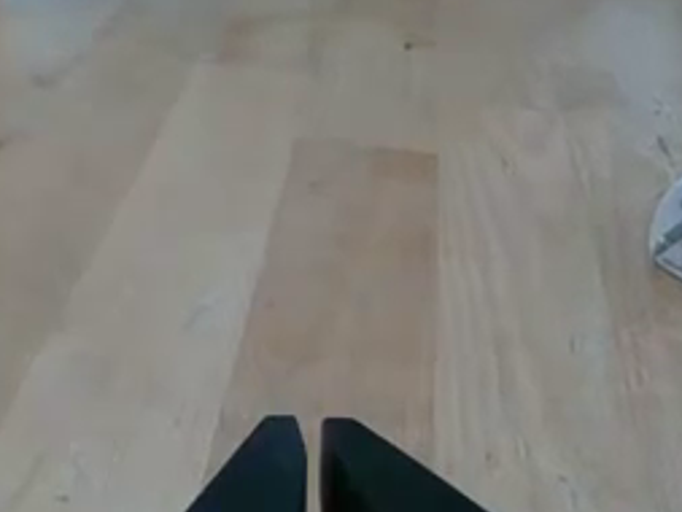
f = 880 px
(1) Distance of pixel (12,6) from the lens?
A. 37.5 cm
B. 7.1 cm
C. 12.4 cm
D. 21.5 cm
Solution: A.
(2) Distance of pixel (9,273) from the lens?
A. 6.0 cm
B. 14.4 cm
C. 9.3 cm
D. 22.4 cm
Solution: D.
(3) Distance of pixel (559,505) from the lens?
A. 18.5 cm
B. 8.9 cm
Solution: A.
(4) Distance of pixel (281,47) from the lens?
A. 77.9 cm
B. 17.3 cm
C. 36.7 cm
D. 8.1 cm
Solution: C.
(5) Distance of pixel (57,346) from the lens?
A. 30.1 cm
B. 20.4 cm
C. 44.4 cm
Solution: B.
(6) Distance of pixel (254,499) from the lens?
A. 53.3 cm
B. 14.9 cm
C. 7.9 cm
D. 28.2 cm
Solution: C.
